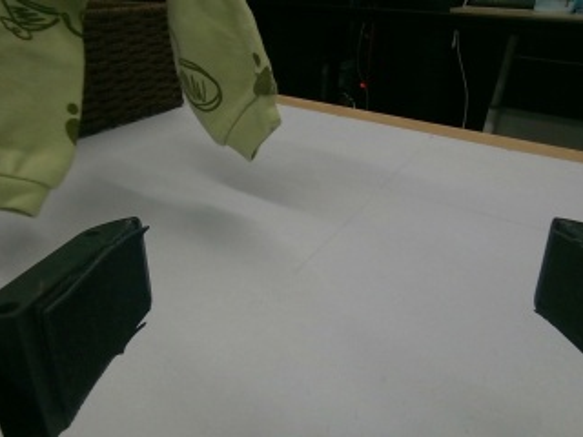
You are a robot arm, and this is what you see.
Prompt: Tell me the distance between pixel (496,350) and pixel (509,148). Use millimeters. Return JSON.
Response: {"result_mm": 319}

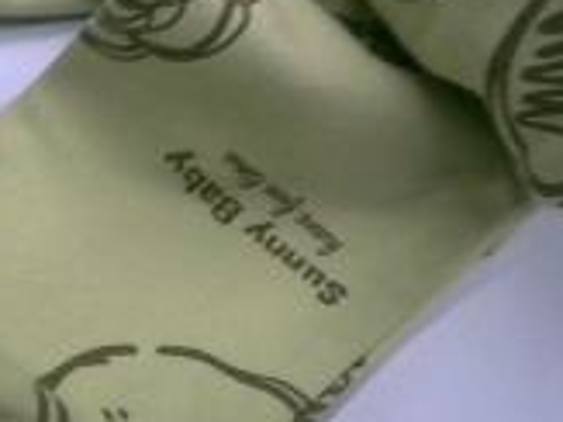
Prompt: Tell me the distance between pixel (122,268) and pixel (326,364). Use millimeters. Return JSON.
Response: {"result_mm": 45}

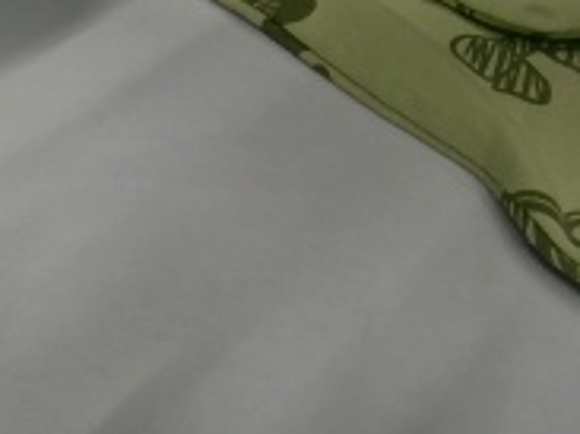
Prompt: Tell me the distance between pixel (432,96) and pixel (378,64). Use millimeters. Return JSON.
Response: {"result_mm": 16}

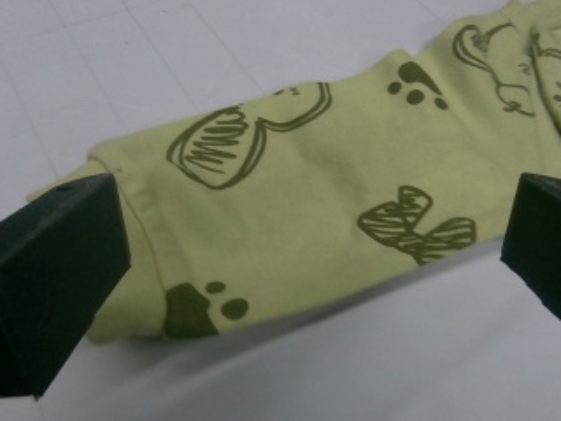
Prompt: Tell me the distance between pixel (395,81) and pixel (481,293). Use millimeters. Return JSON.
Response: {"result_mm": 101}

